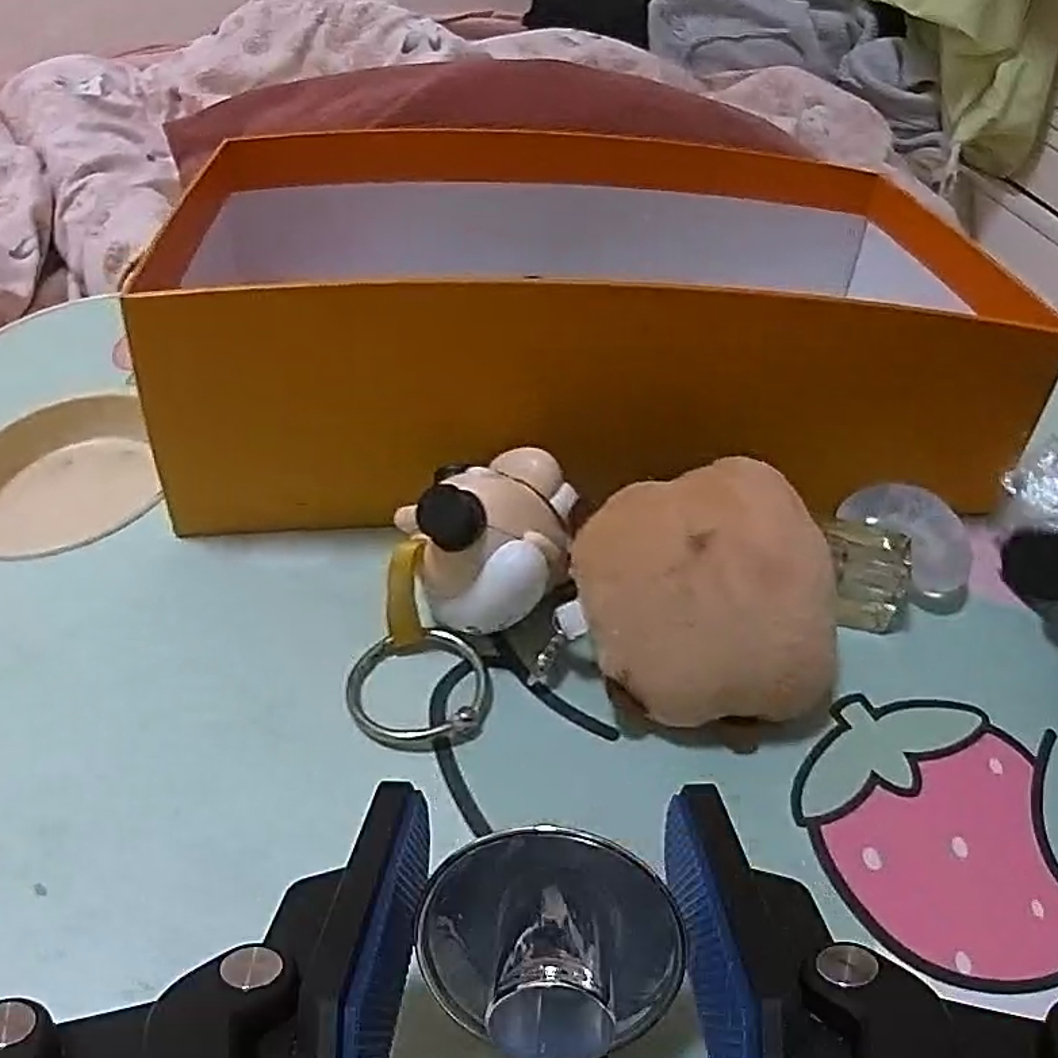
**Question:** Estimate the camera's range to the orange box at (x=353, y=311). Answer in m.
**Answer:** About 0.155 meters

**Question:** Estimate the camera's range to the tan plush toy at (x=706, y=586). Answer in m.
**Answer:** About 0.149 meters

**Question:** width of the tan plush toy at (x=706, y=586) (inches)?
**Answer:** About 1.9 inches

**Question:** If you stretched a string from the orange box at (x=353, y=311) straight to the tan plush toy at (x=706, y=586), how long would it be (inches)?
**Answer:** About 3.4 inches

